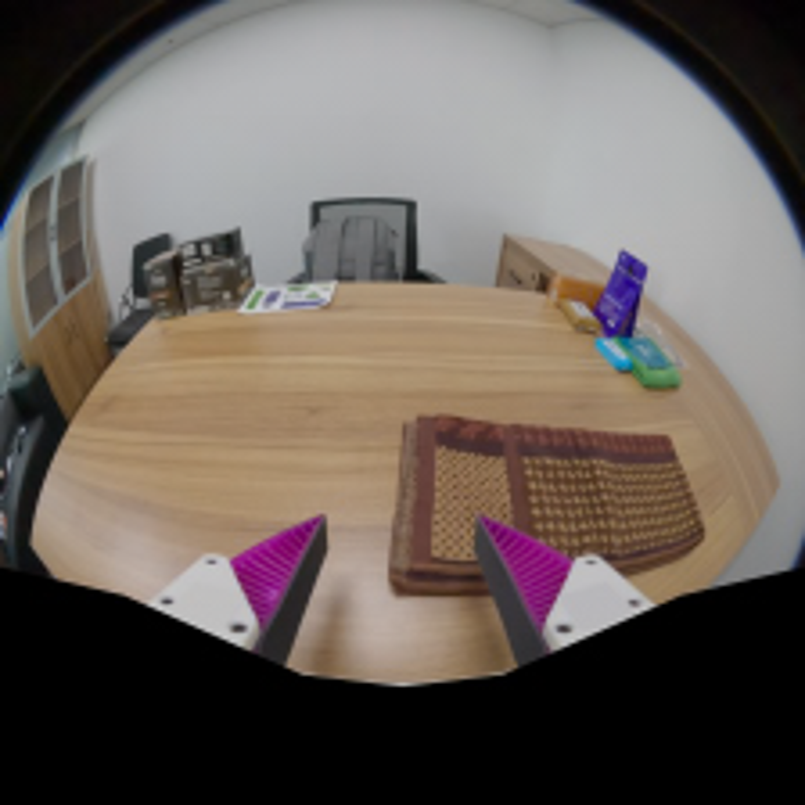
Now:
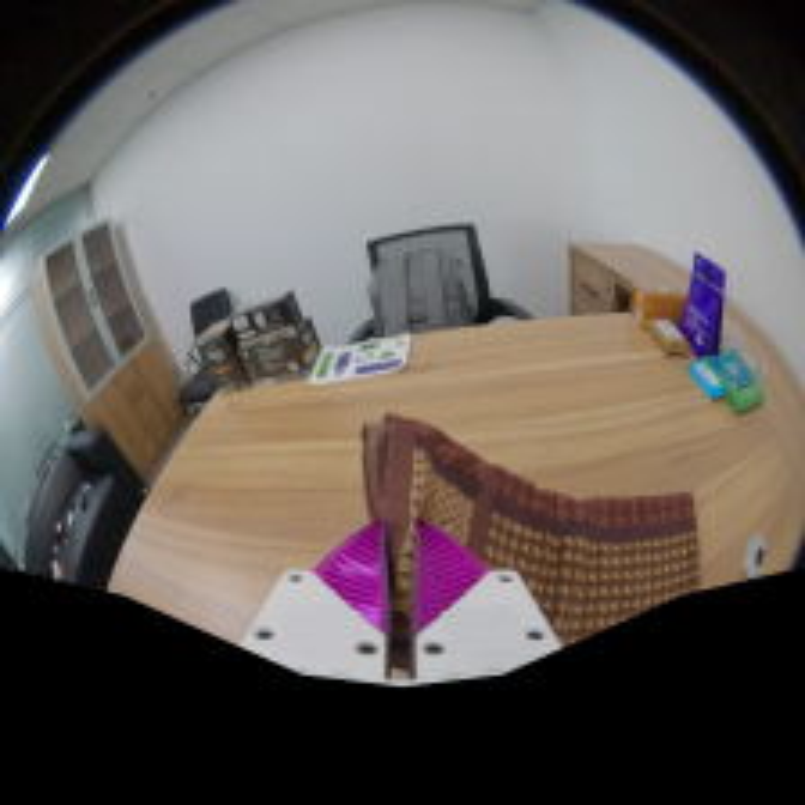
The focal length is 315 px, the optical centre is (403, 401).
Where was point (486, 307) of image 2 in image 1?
[411, 276]
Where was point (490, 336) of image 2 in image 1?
[411, 291]
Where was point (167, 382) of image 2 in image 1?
[99, 325]
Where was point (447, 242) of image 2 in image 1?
[386, 213]
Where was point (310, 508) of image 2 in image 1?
[229, 409]
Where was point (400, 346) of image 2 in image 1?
[326, 290]
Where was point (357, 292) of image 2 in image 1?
[292, 248]
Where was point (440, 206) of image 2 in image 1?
[388, 181]
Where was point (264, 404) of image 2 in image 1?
[195, 328]
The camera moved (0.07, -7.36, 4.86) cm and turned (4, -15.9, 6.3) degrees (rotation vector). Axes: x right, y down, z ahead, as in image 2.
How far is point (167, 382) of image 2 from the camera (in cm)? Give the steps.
Match in image 1: (99, 325)
Lens distortion: too large to triangulate
Depth ≈ 191.2 cm
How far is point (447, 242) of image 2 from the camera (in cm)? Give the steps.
Match in image 1: (386, 213)
Lens distortion: too large to triangulate
Depth ≈ 102.9 cm
